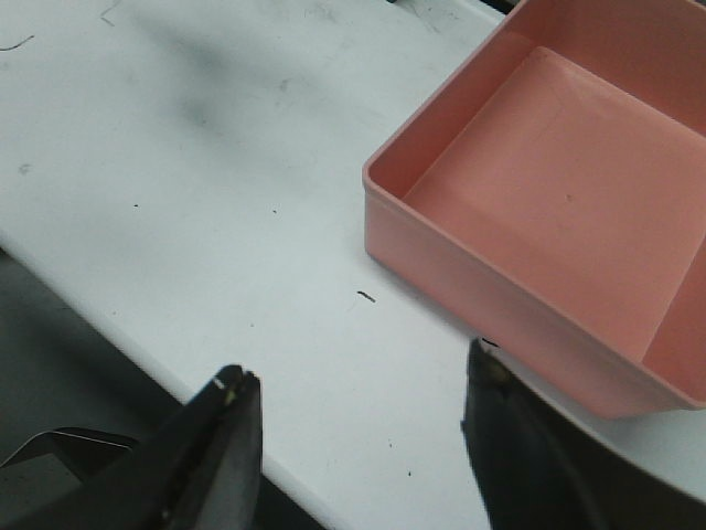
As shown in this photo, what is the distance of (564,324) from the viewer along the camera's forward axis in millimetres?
312

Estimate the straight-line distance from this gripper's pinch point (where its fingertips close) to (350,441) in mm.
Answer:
263

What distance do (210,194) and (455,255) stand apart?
0.212 meters

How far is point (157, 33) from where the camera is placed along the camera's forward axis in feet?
1.674

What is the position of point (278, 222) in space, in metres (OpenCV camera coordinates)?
(-0.057, -0.024, 0.433)

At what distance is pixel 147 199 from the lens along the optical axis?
431 mm

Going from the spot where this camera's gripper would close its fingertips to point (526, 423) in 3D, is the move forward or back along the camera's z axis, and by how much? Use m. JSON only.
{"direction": "back", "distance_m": 0.032}

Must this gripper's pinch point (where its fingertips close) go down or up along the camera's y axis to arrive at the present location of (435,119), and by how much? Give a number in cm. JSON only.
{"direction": "up", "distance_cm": 12.9}

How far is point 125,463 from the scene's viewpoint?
0.253 ft

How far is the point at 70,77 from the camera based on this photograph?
0.477 m

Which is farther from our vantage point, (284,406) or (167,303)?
(167,303)

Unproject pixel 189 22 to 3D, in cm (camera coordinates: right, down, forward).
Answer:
(-15.3, -21.8, 52.1)

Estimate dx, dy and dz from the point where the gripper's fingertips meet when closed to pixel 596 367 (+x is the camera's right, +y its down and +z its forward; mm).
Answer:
(144, 37, 210)

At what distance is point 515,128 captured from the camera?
19.33 inches

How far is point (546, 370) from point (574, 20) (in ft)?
1.071

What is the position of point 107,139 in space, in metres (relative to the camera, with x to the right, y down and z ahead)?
(-0.200, -0.093, 0.452)

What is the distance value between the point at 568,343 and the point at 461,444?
3.98 inches

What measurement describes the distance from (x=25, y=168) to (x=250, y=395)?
0.415m

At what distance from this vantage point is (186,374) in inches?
14.67

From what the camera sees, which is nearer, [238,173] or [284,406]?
[284,406]

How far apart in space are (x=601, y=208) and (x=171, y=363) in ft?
1.194

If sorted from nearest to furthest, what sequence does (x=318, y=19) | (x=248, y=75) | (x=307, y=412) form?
(x=307, y=412) → (x=248, y=75) → (x=318, y=19)

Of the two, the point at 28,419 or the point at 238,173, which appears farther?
the point at 28,419

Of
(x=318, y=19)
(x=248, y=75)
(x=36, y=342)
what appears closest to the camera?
(x=248, y=75)

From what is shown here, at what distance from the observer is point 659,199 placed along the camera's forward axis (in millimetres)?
471

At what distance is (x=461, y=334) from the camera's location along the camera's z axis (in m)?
0.403

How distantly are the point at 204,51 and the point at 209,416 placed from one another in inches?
18.97
